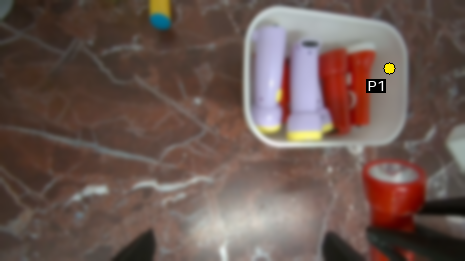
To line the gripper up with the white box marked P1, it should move 23.7 cm to the right and 6.2 cm up.
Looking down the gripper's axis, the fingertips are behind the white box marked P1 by 23.0 cm.
